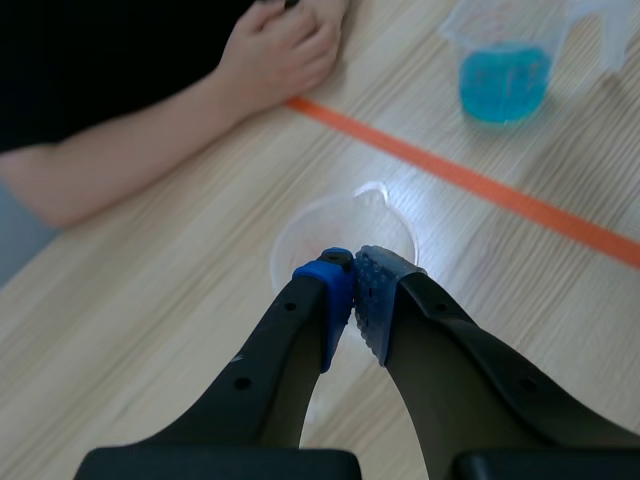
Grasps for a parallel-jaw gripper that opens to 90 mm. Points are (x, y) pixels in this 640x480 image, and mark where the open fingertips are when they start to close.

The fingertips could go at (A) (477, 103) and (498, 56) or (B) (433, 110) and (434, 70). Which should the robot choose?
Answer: A

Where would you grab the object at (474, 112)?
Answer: [[455, 82], [568, 61]]

